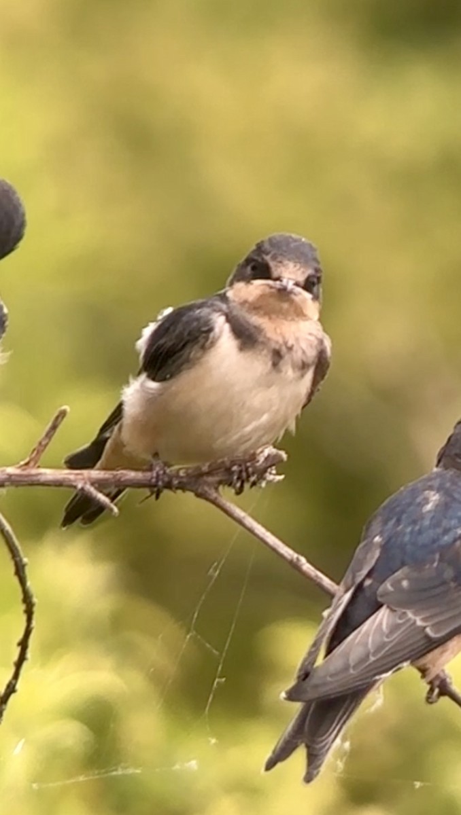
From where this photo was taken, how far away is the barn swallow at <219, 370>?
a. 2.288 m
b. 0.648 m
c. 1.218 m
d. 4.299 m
b
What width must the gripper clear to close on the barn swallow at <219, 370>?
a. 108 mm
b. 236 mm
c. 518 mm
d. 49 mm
d
